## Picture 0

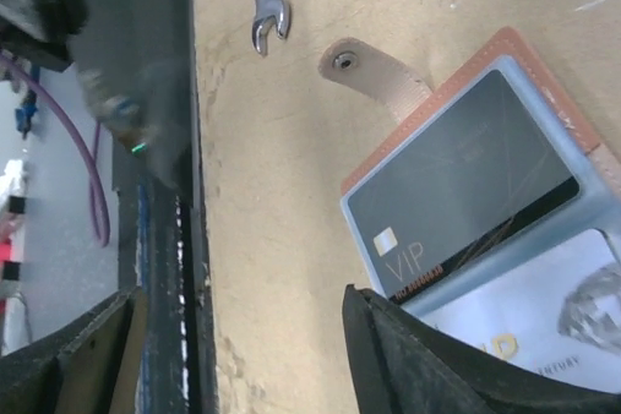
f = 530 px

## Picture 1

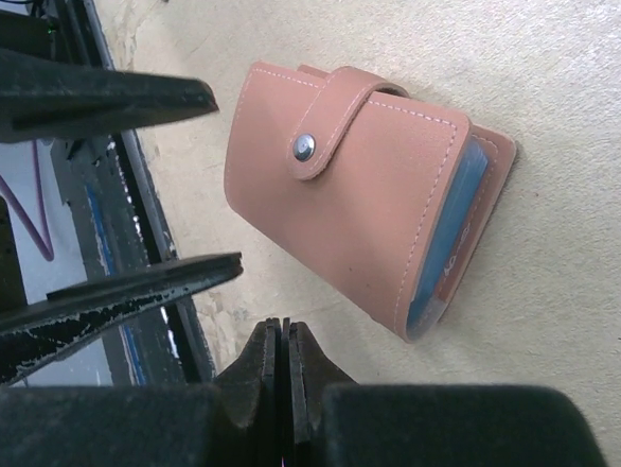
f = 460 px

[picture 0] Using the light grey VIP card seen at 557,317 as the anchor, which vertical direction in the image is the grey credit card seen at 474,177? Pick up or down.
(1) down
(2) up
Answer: 2
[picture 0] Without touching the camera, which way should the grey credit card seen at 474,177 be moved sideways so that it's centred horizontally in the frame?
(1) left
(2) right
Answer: 1
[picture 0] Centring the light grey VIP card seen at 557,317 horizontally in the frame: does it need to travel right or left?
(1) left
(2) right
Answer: 1
